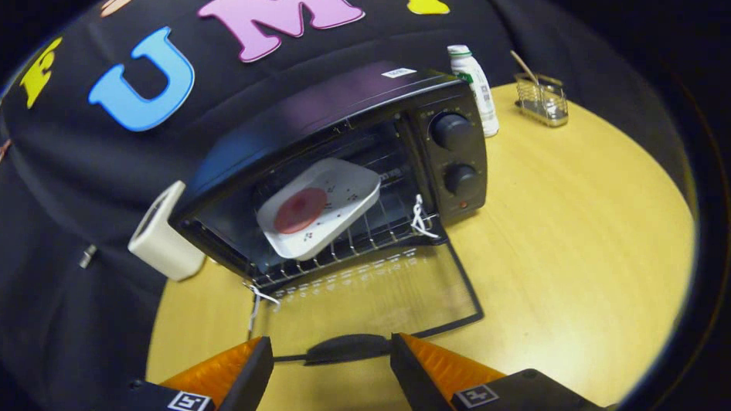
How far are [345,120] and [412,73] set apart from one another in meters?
0.11

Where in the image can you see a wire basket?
(542, 100)

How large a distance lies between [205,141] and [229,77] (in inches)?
8.54

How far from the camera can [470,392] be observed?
0.06 m

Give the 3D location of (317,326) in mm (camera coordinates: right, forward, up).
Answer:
(-53, 264, -164)

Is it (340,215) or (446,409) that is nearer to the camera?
(446,409)

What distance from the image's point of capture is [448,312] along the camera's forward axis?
23.0 centimetres

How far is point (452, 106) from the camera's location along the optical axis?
19.1cm

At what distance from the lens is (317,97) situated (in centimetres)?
27.6

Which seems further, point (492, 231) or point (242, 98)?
point (242, 98)

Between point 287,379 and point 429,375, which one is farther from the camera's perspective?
point 287,379

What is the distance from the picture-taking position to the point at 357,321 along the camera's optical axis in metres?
0.26

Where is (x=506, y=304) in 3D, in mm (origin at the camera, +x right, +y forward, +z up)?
(150, 213, -109)

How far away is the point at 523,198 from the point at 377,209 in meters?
0.20

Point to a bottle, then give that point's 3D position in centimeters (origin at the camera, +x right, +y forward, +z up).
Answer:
(475, 88), at (18.6, 34.6, 22.5)

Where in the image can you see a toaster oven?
(448, 157)

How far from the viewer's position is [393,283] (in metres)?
0.28

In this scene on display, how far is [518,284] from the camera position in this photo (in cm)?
22.3

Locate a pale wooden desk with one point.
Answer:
[572, 258]

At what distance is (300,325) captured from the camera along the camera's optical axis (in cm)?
27.1

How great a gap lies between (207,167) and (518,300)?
39.5cm
